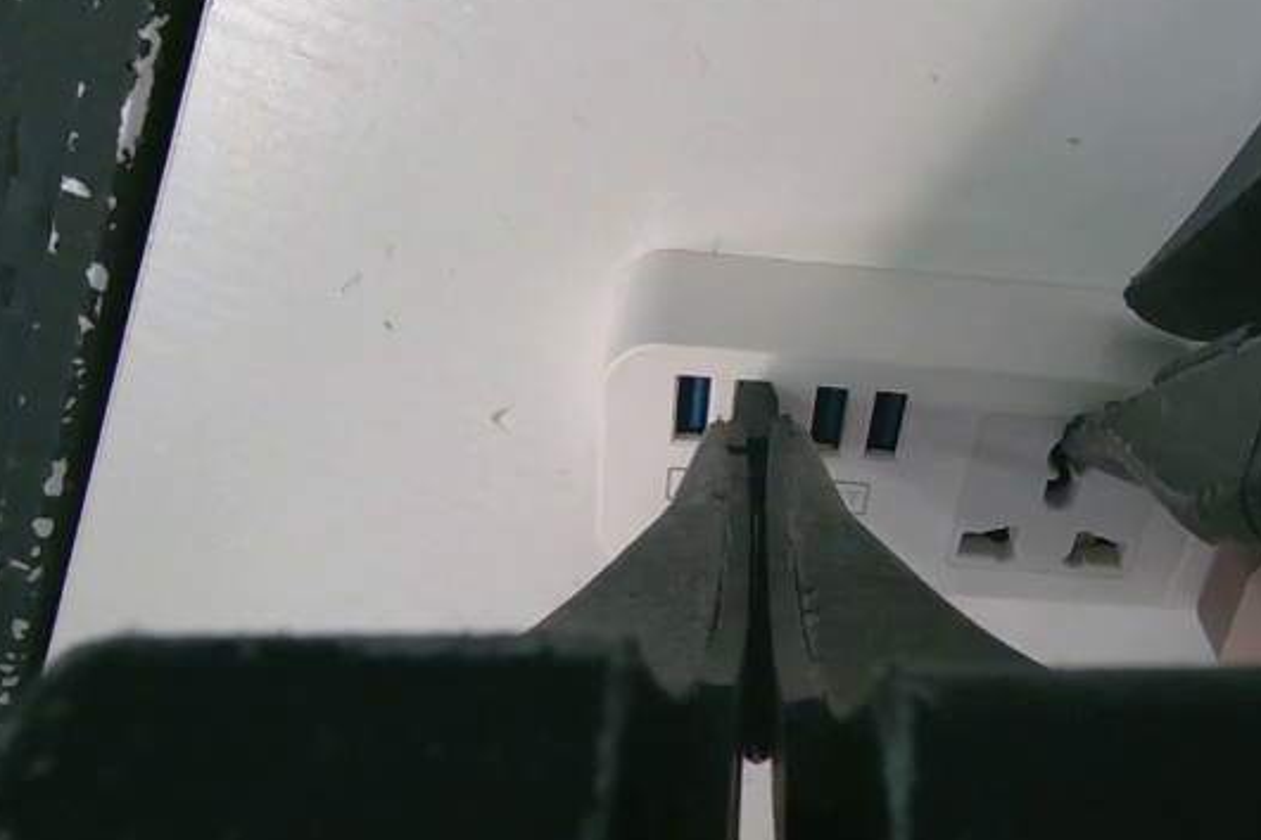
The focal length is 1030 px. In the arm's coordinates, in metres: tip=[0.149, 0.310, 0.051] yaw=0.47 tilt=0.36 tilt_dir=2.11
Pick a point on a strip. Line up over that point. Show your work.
Strip: at (872, 326)
Going straight down, the gripper lands at: (762, 386)
Error right in the picture ≈ 0.018 m
Error up in the picture ≈ 0.004 m
Picture right, in the arm's axes = (cos(yaw), sin(yaw)) = (cos(0.47), sin(0.47)) = (0.892, 0.453)
Picture up, in the arm's axes = (-sin(yaw), cos(yaw)) = (-0.453, 0.892)
Move = error right · picture right + error up · picture up = 0.018 · (0.892, 0.453) + 0.004 · (-0.453, 0.892) = (0.014, 0.012) m
Target = tip + move = (0.149, 0.310) + (0.014, 0.012) = (0.163, 0.322) m
Distance to move = √(0.014² + 0.012²) = 0.018 m
Lined up to begin with (within 0.02 m)? 0.018 < 0.02, so yes
